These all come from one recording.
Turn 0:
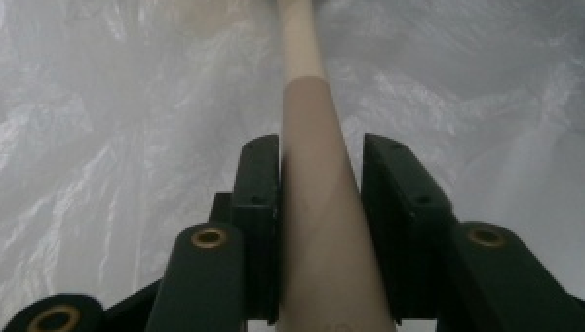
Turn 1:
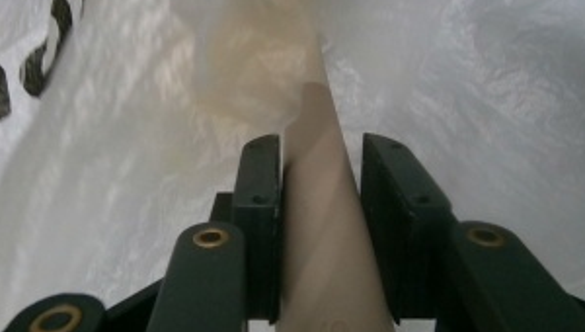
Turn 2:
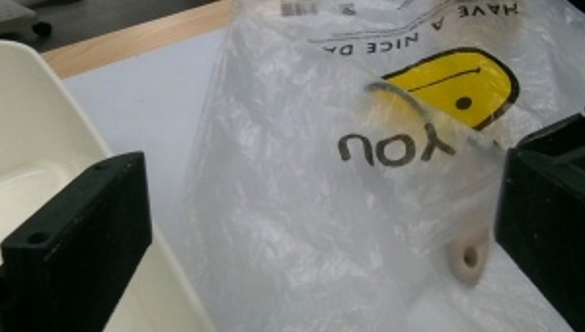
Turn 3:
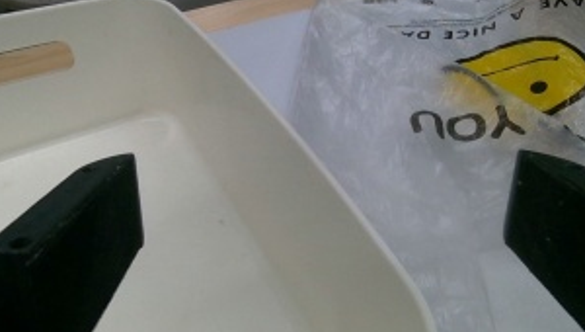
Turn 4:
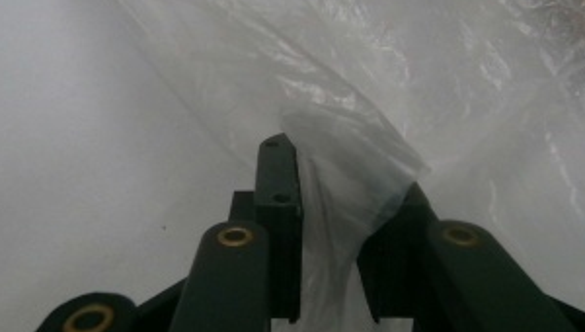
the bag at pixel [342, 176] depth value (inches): 3.5
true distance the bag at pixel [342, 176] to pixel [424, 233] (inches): 0.8
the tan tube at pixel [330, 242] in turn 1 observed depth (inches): 3.0
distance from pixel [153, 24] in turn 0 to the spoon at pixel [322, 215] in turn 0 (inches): 6.6
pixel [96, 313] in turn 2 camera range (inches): 3.1
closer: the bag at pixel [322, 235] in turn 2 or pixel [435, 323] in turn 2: pixel [435, 323] in turn 2
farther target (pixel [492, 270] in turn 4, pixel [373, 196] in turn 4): pixel [373, 196] in turn 4
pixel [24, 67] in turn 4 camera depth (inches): 5.3
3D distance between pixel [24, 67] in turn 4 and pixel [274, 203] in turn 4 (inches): 4.4
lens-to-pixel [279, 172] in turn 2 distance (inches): 11.4
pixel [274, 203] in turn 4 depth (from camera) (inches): 3.0
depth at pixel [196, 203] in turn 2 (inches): 10.6
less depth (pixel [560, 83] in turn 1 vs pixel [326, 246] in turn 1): pixel [326, 246] in turn 1
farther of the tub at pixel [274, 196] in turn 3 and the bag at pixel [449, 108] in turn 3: bag
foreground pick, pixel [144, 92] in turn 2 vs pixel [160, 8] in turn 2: pixel [144, 92] in turn 2
